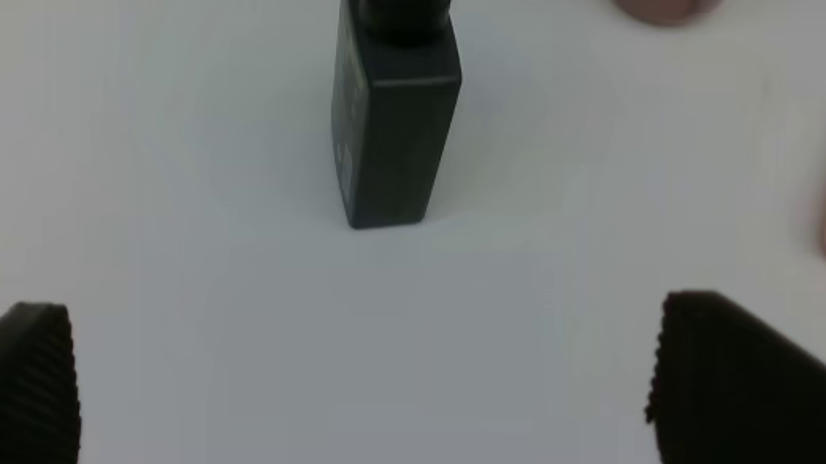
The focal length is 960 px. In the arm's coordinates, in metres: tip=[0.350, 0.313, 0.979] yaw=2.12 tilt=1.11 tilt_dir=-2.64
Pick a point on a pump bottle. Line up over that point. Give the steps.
Pump bottle: at (397, 81)
Going straight down, the gripper lands: below the image
Offset right in the image ≈ 0.031 m
Offset up in the image ≈ 0.158 m
Image right, in the arm's axes = (cos(yaw), sin(yaw)) = (cos(2.12), sin(2.12)) = (-0.522, 0.853)
Image up, in the arm's axes = (-sin(yaw), cos(yaw)) = (-0.853, -0.522)
Move = offset right * image right + offset up * image up = 0.031 * (-0.522, 0.853) + 0.158 * (-0.853, -0.522) = (-0.151, -0.056) m
Target = tip + move = (0.350, 0.313) + (-0.151, -0.056) = (0.199, 0.257) m
Length of the move = sqrt((-0.151)^2 + (-0.056)^2) = 0.161 m
Lined up to begin with (within 0.02 m)? 0.161 >= 0.02, so no
